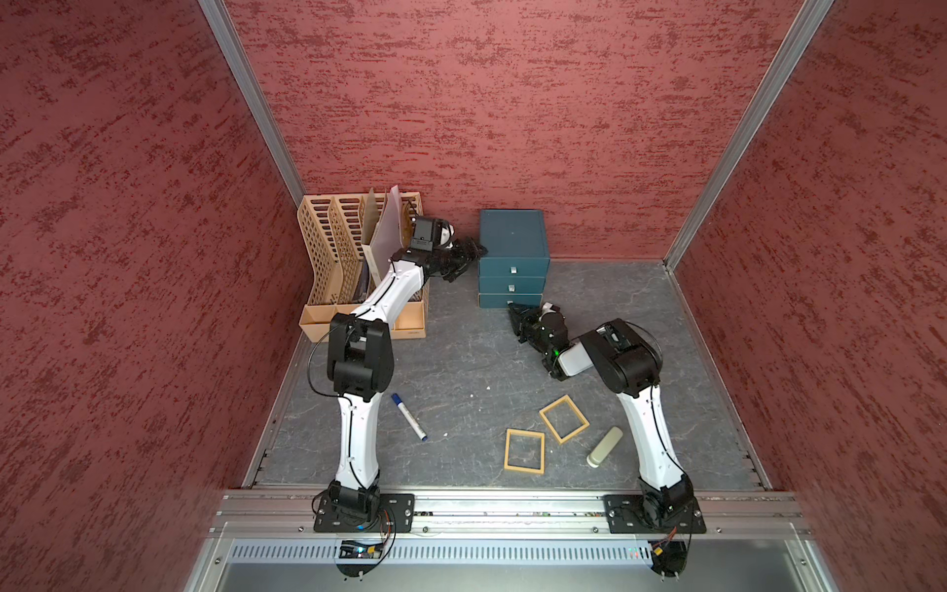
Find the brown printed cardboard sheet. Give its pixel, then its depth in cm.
(369, 206), 98.7 cm
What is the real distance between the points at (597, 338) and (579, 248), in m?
0.629
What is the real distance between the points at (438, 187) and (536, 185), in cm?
28.7
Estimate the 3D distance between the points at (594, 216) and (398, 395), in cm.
79.3
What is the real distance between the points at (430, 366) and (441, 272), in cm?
28.1
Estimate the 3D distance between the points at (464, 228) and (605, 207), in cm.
45.0
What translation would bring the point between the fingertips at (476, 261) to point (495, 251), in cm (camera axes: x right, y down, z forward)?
5.3, -2.6, -1.7
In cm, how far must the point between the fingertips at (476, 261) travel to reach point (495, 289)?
10.6
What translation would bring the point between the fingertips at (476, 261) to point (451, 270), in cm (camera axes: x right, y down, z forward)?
-5.9, 3.0, -9.4
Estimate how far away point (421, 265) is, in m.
0.712
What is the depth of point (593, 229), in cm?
117.5
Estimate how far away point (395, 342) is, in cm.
102.6
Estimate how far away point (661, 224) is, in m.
1.160
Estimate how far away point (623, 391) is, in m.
0.625
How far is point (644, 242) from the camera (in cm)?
122.1
